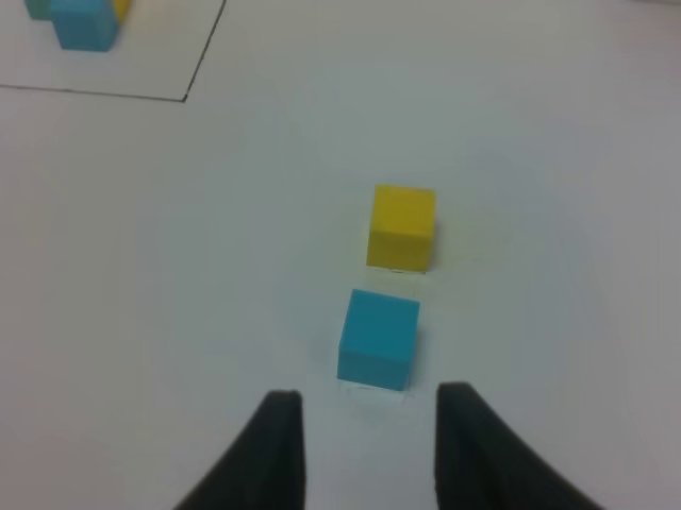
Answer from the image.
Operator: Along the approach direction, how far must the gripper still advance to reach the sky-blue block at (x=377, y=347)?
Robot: 21.4 cm
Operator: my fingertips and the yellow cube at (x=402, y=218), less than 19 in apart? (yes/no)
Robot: yes
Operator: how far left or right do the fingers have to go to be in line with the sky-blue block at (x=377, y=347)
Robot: 2.3 cm right
